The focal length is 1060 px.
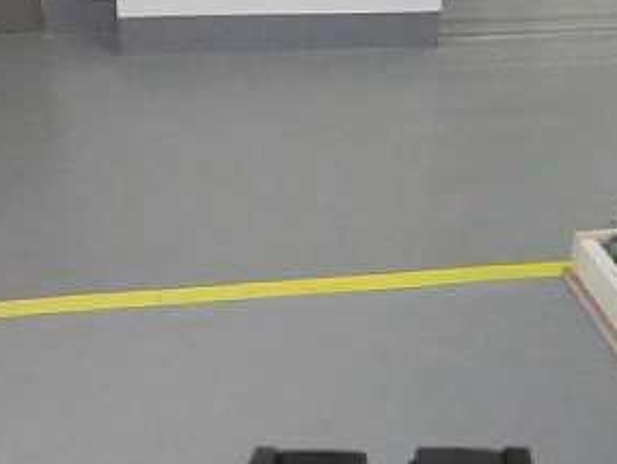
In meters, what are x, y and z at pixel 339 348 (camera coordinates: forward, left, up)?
(1.740, -0.051, -0.191)

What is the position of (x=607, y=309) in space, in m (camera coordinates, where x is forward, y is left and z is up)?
(1.777, -0.506, -0.132)

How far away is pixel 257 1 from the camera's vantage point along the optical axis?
311.2cm

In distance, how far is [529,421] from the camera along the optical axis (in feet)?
5.087

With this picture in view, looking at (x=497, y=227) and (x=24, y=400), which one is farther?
(x=497, y=227)

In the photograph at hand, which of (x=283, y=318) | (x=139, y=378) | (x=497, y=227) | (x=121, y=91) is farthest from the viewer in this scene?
(x=121, y=91)

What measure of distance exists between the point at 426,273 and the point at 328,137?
0.698 meters

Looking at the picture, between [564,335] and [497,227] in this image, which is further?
[497,227]

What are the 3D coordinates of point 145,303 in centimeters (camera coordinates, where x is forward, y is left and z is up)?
(188.7, 28.2, -12.5)

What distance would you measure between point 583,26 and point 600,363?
192.1cm

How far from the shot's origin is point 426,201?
2.232 m

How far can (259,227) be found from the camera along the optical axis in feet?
7.025

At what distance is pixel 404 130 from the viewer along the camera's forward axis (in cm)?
259.0

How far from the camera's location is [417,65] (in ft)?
9.962

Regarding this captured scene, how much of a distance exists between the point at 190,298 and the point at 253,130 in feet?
2.608

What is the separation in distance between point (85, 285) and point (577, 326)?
34.28 inches

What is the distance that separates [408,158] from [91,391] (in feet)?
3.434

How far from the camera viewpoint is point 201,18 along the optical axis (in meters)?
3.119

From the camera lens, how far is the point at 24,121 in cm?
266.8

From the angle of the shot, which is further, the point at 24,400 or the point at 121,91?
the point at 121,91

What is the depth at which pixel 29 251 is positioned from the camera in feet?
6.774

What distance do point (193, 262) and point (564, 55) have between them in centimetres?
157.0

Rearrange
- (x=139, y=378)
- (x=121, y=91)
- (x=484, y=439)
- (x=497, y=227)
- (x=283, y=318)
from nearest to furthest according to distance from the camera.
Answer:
(x=484, y=439)
(x=139, y=378)
(x=283, y=318)
(x=497, y=227)
(x=121, y=91)
